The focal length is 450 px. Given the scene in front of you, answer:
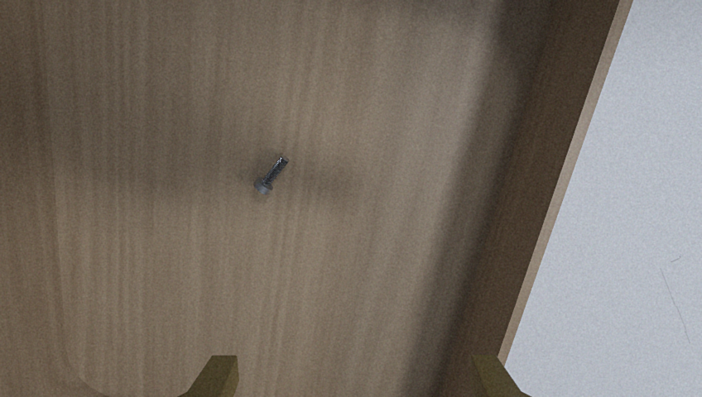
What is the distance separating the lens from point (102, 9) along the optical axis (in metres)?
0.201

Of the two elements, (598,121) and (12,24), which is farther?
(598,121)

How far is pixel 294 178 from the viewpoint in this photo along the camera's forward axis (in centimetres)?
22.6

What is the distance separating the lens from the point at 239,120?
0.217 m

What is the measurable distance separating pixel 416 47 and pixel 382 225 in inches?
3.52

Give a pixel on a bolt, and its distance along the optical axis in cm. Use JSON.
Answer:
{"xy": [271, 175], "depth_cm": 21.9}

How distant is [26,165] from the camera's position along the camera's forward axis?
20.8cm

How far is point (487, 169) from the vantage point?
223 mm

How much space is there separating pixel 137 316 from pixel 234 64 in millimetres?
155

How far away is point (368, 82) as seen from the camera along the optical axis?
0.687 feet

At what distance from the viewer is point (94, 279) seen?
0.249 meters

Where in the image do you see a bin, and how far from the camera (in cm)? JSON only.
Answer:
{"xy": [342, 233], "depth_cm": 23.6}

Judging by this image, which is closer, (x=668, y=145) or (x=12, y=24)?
(x=12, y=24)

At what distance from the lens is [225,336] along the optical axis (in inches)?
10.26

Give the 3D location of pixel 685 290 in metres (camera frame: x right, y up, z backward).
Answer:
(0.184, -0.051, -0.247)

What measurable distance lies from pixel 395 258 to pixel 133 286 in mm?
146

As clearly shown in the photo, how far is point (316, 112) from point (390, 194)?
56mm

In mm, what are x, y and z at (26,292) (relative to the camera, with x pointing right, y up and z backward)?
(-161, -47, -222)
